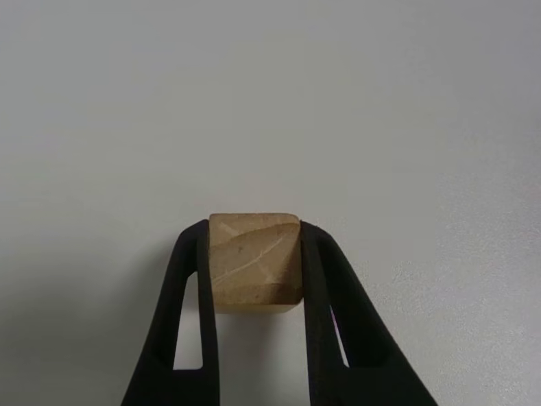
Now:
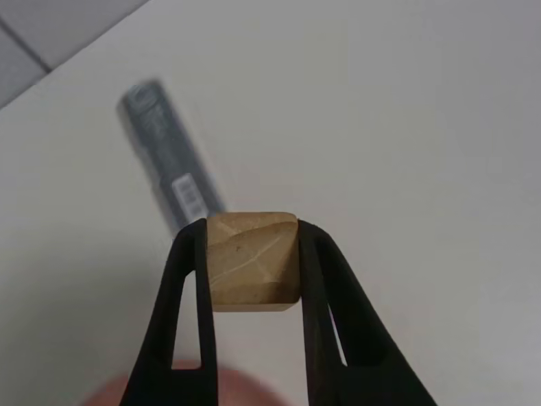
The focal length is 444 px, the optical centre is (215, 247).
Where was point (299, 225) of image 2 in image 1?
on the gripper
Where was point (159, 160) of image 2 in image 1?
out of view
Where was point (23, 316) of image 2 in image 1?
out of view
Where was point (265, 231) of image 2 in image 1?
moved
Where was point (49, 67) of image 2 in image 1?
out of view
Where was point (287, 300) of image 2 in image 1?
on the gripper
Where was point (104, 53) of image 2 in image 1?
out of view
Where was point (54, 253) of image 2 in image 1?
out of view
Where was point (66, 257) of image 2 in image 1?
out of view
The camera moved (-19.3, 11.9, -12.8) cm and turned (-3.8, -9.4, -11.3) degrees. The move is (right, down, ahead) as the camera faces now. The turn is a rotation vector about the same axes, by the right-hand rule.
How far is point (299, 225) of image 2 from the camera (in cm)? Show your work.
In image 1: it moves with the camera, so can't triangulate
Depth ≈ 10.6 cm
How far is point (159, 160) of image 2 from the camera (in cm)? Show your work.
In image 1: out of view, so can't triangulate
Depth ≈ 32.1 cm
